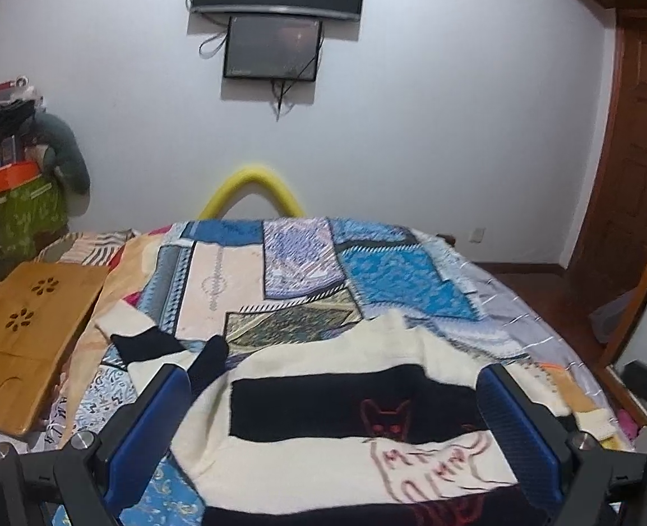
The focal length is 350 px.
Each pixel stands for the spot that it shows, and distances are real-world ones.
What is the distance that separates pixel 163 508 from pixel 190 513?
3.3cm

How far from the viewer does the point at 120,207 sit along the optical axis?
1.505 metres

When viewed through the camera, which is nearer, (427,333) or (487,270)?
(427,333)

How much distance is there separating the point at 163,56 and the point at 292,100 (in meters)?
0.649

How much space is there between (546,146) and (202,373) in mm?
2182

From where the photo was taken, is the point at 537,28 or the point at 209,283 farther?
the point at 537,28

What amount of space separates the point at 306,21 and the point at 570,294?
2.234 meters

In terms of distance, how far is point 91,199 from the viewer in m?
1.454

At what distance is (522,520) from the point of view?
0.181m

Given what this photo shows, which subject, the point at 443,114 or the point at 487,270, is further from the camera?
the point at 487,270

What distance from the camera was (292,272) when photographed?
0.757 metres

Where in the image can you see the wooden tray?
(18, 346)

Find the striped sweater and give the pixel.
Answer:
(332, 469)

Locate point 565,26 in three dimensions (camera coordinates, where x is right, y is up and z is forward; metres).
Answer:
(1.459, 1.466, 1.328)

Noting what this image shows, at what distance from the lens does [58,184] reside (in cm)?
129.5

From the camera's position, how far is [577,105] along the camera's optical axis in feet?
5.213

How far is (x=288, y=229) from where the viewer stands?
0.874 metres

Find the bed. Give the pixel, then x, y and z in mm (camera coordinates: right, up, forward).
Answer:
(516, 323), at (428, -134, 672)

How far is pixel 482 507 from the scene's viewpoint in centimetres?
19.5

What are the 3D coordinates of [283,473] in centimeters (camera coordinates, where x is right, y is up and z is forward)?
(-3.8, -19.0, 26.9)
